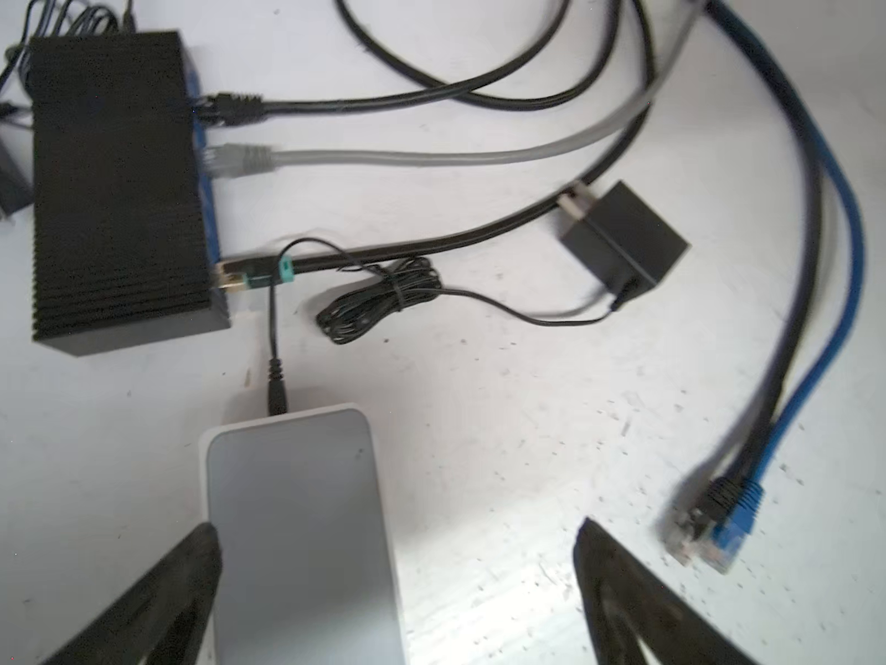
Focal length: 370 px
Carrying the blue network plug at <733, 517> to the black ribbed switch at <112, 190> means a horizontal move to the left in the frame.
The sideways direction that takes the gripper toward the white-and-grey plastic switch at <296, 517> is left.
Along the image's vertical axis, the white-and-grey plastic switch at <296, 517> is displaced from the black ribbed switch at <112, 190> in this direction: down.
